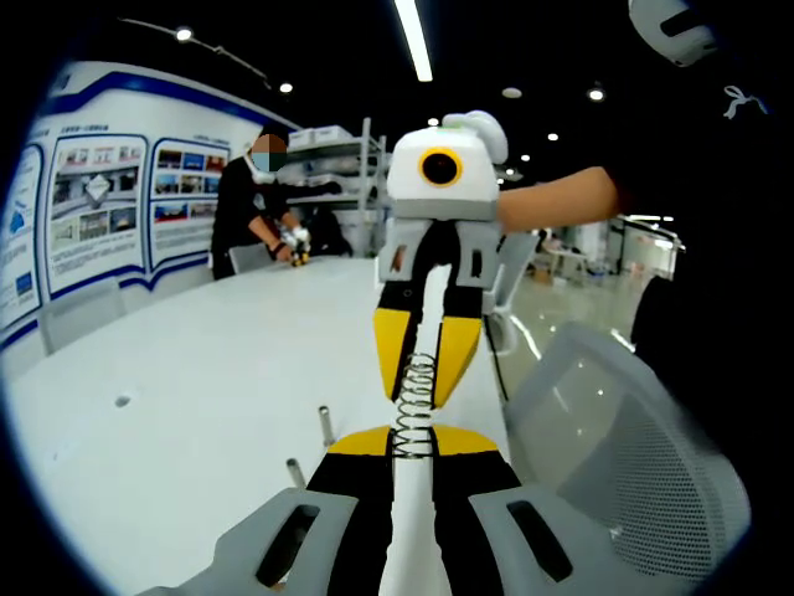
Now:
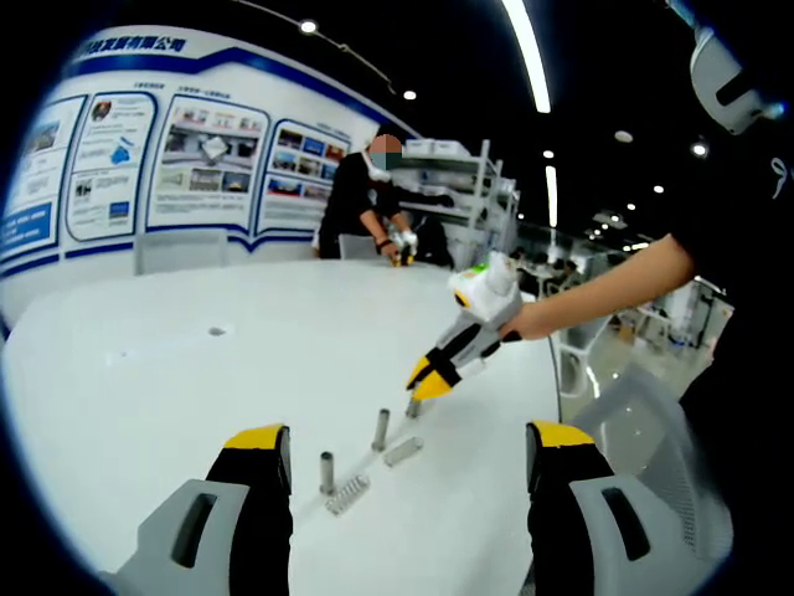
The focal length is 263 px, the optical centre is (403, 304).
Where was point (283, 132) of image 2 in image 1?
[162, 153]
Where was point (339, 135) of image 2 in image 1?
[217, 144]
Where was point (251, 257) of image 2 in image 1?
[151, 296]
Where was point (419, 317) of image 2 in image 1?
[321, 319]
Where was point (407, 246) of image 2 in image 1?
[300, 243]
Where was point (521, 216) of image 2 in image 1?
hidden
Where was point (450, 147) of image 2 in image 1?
[331, 132]
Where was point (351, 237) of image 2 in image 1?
[242, 249]
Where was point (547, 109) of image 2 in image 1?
[429, 77]
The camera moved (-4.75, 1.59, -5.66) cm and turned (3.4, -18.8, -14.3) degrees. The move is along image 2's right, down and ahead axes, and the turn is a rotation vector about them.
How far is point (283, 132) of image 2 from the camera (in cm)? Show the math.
In image 1: (162, 153)
Lens distortion: too large to triangulate
Estimated depth ≈ 179.9 cm
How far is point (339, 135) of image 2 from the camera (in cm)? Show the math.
In image 1: (217, 144)
Lens distortion: too large to triangulate
Estimated depth ≈ 231.0 cm
